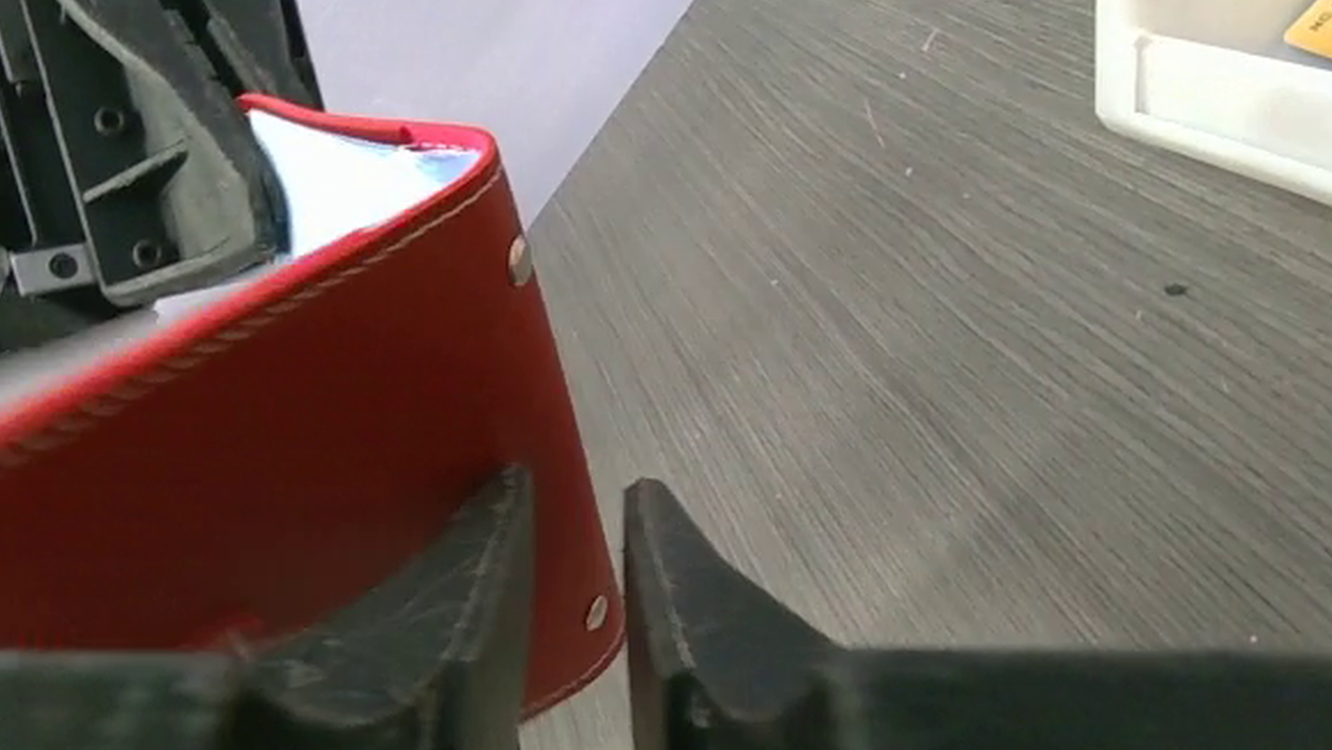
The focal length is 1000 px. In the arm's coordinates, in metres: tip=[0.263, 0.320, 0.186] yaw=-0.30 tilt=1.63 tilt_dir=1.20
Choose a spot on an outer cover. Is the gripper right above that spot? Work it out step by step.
Outer cover: at (164, 511)
Where the gripper would land: (574, 490)
Error right in the image ≈ -0.005 m
Error up in the image ≈ -0.028 m
Image right, in the arm's axes = (cos(yaw), sin(yaw)) = (cos(-0.30), sin(-0.30)) = (0.955, -0.296)
Image up, in the arm's axes = (-sin(yaw), cos(yaw)) = (0.296, 0.955)
Move = error right × image right + error up × image up = -0.005 × (0.955, -0.296) + (-0.028) × (0.296, 0.955) = (-0.013, -0.025) m
Target = tip + move = (0.263, 0.320) + (-0.013, -0.025) = (0.250, 0.295) m
Distance to move = √((-0.013)² + (-0.025)²) = 0.028 m
Lined up (within 0.02 m)? 0.028 ≥ 0.02, so no
